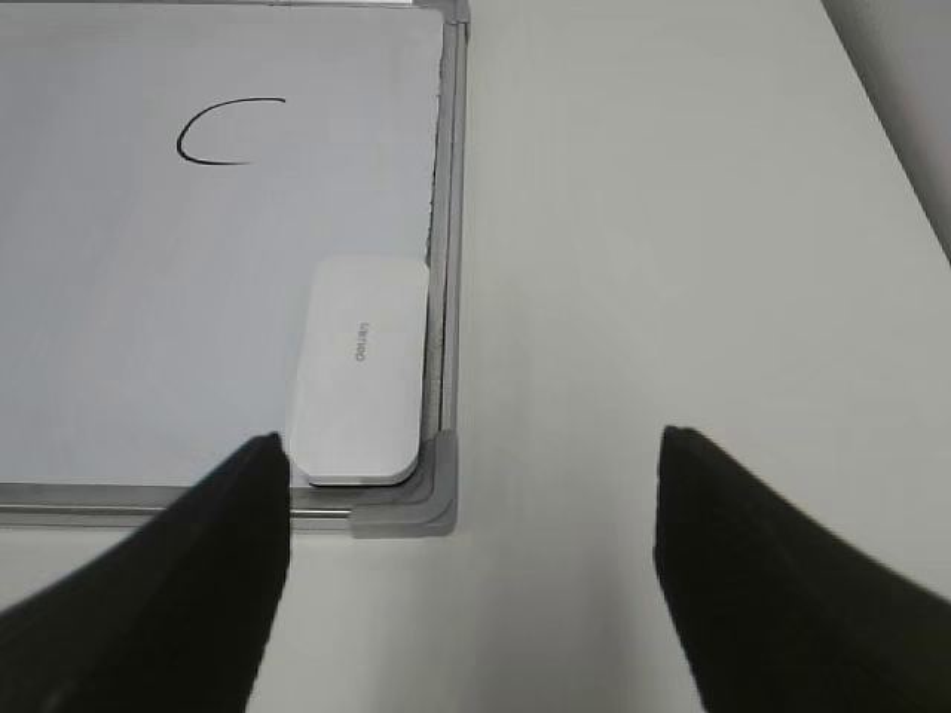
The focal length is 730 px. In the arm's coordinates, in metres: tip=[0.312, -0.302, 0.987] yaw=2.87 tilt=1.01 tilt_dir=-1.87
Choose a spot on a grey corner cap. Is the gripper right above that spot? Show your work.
Grey corner cap: pixel (424, 513)
Where the gripper would land: (447, 677)
Offset right in the picture ~ -0.011 m
Offset up in the picture ~ 0.065 m
Picture right, in the arm's axes = (cos(yaw), sin(yaw)) = (cos(2.87), sin(2.87)) = (-0.963, 0.268)
Picture up, in the arm's axes = (-sin(yaw), cos(yaw)) = (-0.268, -0.963)
Move = offset right * picture right + offset up * picture up = -0.011 * (-0.963, 0.268) + 0.065 * (-0.268, -0.963) = (-0.007, -0.066) m
New position = tip + move = (0.312, -0.302) + (-0.007, -0.066) = (0.305, -0.368) m
Length of the move = sqrt((-0.007)**2 + (-0.066)**2) = 0.066 m
Lined up (within 0.02 m)? 0.066 >= 0.02, so no
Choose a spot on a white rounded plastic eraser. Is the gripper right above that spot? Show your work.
White rounded plastic eraser: pixel (354, 415)
Where the gripper would land: (447, 677)
Offset right in the picture ~ -0.044 m
Offset up in the picture ~ 0.110 m
Picture right, in the arm's axes = (cos(yaw), sin(yaw)) = (cos(2.87), sin(2.87)) = (-0.963, 0.268)
Picture up, in the arm's axes = (-sin(yaw), cos(yaw)) = (-0.268, -0.963)
Move = offset right * picture right + offset up * picture up = -0.044 * (-0.963, 0.268) + 0.110 * (-0.268, -0.963) = (0.013, -0.118) m
New position = tip + move = (0.312, -0.302) + (0.013, -0.118) = (0.325, -0.420) m
Length of the move = sqrt(0.013**2 + (-0.118)**2) = 0.119 m
Lined up (within 0.02 m)? 0.119 >= 0.02, so no
